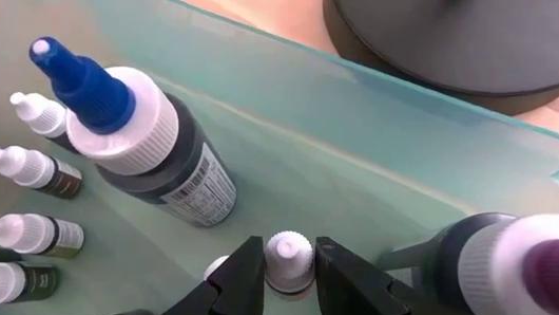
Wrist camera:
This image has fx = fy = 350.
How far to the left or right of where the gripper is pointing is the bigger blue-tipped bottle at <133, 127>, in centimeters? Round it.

Measured sideways from the fingers, the position of the bigger blue-tipped bottle at <133, 127> is 4 centimeters left.

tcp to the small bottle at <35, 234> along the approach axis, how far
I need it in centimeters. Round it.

Projected onto the approach axis, the distance from the fingertips to the small bottle at <35, 234> comes to 4 centimeters.

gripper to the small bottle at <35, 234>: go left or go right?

To grasp the small bottle at <35, 234>, the jaws have to slide left.

